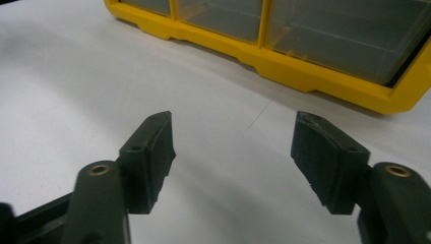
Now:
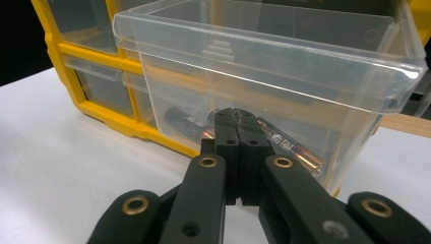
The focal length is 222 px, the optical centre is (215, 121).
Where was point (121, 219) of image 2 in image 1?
on the gripper
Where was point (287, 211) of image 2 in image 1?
on the gripper
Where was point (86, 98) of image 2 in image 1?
[119, 0]
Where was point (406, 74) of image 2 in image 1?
out of view
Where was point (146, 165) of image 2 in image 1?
[181, 63]
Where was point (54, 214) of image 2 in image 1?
[84, 96]
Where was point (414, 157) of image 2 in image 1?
out of view
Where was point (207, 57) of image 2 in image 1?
out of view
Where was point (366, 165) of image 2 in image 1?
out of view
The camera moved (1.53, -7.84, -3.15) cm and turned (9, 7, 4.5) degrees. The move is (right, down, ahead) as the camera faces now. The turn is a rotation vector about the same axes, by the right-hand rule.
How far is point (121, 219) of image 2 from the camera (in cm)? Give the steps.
Match in image 1: it moves with the camera, so can't triangulate
Estimated depth ≈ 5.3 cm
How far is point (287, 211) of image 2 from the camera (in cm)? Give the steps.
Match in image 1: it moves with the camera, so can't triangulate
Estimated depth ≈ 5.7 cm
